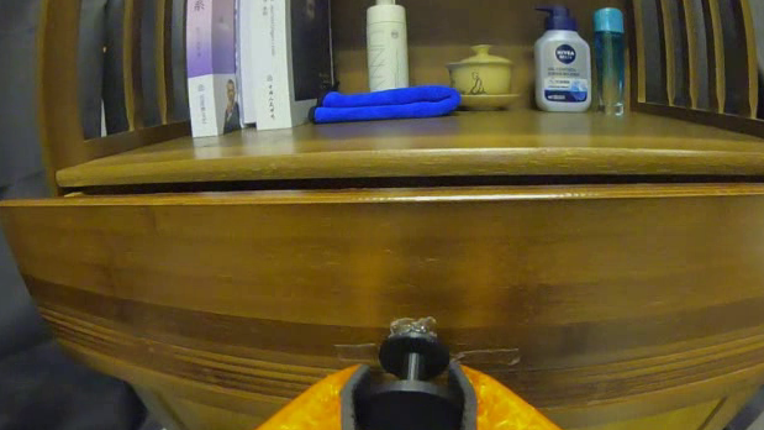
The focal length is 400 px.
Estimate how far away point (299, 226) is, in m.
0.14
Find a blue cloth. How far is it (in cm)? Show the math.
Position in the image: (412, 101)
Opposite edges: (314, 108), (460, 99)
Size in the image = sqrt((460 - 314)^2 + (108 - 99)^2) = 146 px
True size ≈ 13.4 cm
Distance = focal length * true size / size in the image = 400 * 13.4 / 146 = 36.7 cm
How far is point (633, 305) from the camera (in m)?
0.14
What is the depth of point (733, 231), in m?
0.13
